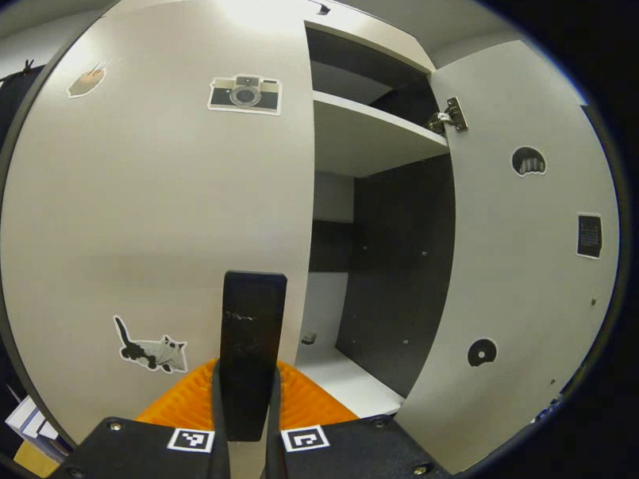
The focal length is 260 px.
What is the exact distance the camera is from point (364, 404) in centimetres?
33.4

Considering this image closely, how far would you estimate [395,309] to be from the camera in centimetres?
41.7

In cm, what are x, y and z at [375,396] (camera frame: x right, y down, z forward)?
(12.1, 30.0, 35.9)

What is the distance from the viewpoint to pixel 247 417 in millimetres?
125

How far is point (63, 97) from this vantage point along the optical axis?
89 mm

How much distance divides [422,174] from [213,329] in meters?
0.38

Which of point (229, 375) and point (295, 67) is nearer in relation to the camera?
point (229, 375)

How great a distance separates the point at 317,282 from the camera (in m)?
0.54

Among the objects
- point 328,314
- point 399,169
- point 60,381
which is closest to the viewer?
point 60,381

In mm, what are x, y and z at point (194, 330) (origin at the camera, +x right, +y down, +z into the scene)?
(-81, 72, 147)

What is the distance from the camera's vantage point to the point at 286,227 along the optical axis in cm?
17.5

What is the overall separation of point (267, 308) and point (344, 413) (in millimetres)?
73

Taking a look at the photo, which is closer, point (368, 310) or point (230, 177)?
point (230, 177)

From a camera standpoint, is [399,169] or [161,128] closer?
[161,128]

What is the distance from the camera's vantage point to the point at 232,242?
0.16m

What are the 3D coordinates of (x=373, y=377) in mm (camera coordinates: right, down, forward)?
(128, 299, 426)

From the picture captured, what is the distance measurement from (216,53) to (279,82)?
0.06m

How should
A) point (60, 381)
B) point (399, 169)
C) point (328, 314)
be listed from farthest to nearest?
point (328, 314) > point (399, 169) > point (60, 381)

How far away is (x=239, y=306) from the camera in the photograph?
123 mm

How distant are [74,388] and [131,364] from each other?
76 mm

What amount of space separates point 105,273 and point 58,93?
0.18m

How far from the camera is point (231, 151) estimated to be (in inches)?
6.19

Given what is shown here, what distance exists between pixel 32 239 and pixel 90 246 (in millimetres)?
55
